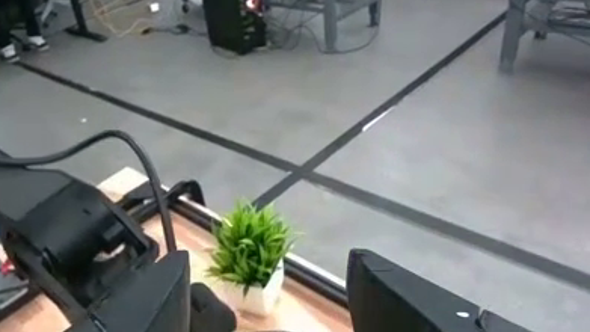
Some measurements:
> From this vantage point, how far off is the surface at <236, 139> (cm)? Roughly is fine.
276 cm
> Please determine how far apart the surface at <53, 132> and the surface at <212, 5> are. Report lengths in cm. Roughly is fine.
155 cm
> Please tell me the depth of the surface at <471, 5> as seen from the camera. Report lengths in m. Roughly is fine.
4.12 m
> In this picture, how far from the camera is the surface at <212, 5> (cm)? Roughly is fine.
377 cm
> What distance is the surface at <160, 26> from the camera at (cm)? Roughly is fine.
456 cm
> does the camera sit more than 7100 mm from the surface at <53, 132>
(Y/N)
N
